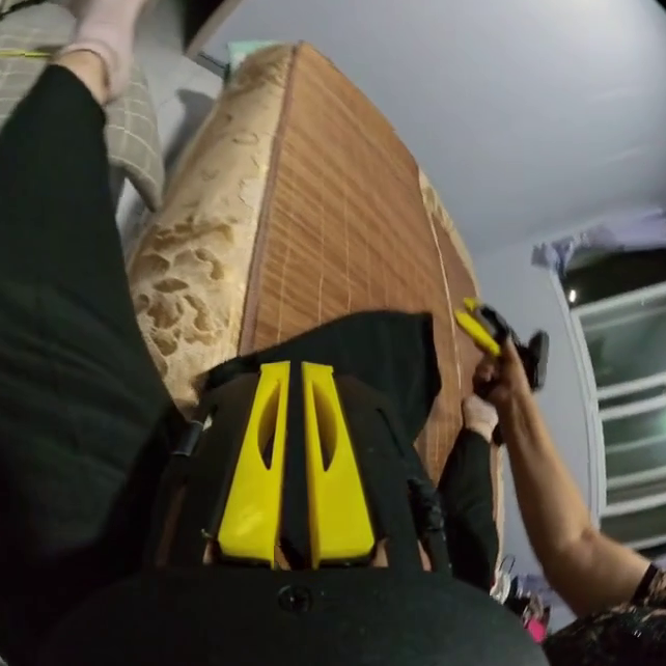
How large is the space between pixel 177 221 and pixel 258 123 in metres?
0.419

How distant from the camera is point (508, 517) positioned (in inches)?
103.59

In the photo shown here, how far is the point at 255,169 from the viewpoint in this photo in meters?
0.592

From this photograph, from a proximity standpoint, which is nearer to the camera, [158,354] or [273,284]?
[158,354]

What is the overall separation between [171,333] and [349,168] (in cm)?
91.7

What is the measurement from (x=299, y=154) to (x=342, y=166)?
263 mm

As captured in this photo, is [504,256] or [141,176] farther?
[504,256]

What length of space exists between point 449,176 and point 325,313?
3327 millimetres

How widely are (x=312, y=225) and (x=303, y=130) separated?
409 millimetres

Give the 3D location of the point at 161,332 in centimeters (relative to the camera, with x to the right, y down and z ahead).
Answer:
(-24.5, -0.6, 37.5)

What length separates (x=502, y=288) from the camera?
380.1 centimetres

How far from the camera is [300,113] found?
843 mm

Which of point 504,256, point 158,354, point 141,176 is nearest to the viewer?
point 158,354

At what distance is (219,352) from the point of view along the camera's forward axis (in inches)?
16.01

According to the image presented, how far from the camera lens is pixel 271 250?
547mm

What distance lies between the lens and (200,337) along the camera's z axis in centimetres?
39.8

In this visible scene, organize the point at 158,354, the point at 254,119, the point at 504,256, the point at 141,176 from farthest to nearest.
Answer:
the point at 504,256 > the point at 254,119 > the point at 141,176 > the point at 158,354

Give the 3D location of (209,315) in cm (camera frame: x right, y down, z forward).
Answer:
(-18.6, -2.9, 41.8)

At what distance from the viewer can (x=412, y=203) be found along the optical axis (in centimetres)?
161.7

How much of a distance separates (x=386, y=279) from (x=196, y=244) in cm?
64.0

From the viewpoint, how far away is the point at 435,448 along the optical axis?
0.970 meters

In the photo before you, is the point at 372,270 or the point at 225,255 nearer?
the point at 225,255

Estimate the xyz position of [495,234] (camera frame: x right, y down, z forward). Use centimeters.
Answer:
(234.7, -144.7, 382.4)
